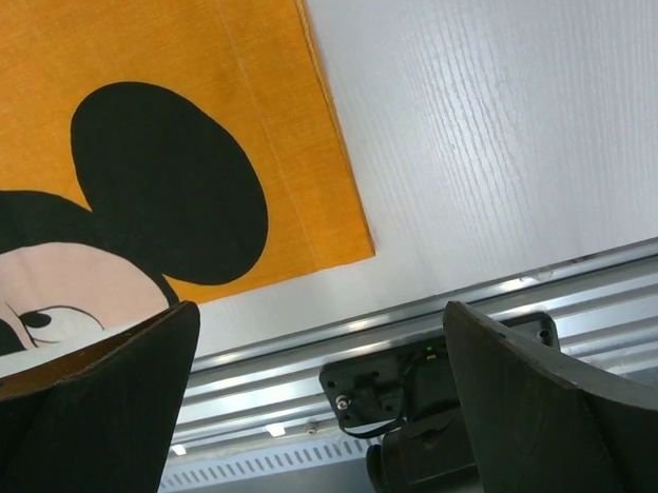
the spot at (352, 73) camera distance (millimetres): 269
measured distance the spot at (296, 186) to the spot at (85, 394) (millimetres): 234
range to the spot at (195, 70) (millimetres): 273
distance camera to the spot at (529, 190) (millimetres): 291
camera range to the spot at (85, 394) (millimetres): 79
